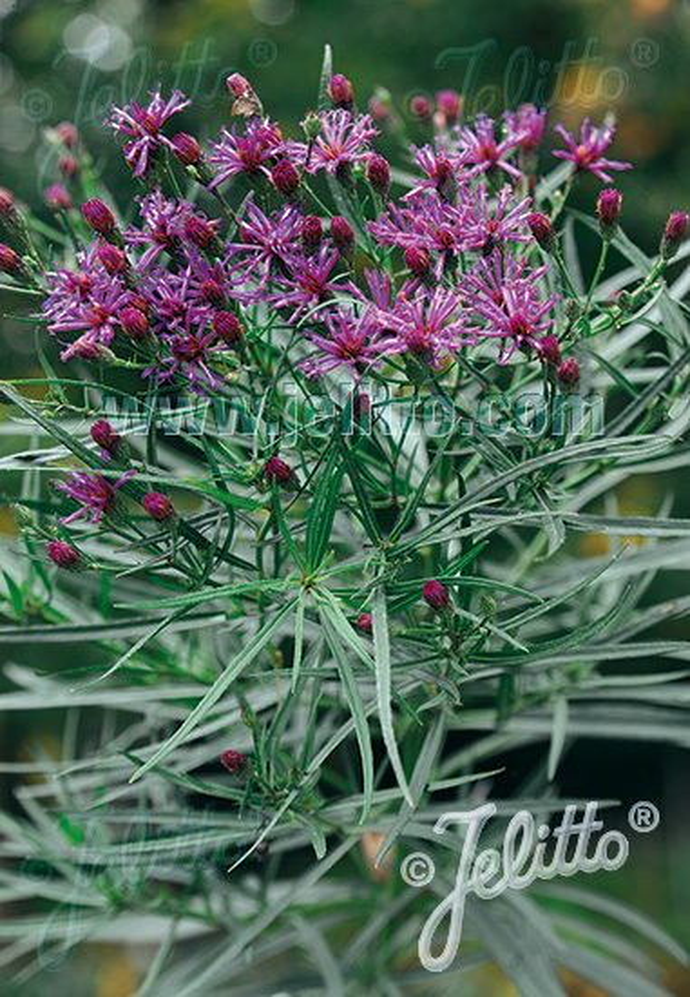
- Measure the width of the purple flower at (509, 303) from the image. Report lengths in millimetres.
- 24 millimetres
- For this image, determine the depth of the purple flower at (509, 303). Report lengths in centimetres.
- 34.3 centimetres
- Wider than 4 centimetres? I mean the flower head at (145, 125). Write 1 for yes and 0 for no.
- 0
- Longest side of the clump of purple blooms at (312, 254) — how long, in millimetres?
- 147 millimetres
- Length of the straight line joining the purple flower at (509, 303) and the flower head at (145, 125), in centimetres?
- 9.8 centimetres
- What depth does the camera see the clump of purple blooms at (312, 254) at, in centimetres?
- 35.1 centimetres
